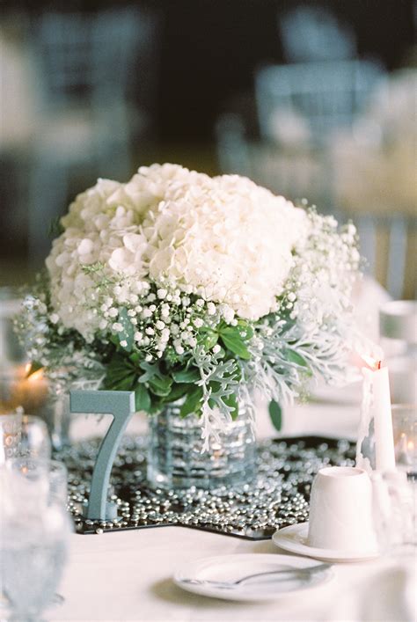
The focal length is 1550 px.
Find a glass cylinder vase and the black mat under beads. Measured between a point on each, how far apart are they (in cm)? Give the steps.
Glass cylinder vase: at (190, 456), depth ~ 179.5 cm
Black mat under beads: at (204, 505), depth ~ 171.2 cm
Offset in the image plane ~ 4.9 cm
Depth offset = 179.5 - 171.2 = 8.3 cm
Total distance = sqrt(offset in the image plane**2 + depth offset**2) = sqrt(4.9**2 + 8.3**2) = 9.6 cm
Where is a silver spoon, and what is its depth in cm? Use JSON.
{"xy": [280, 573], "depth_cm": 142.4}
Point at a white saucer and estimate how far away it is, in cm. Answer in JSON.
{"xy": [245, 569], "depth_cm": 143.4}
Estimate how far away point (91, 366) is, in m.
1.792
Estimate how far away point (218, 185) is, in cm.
176.5
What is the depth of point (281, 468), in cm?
189.1
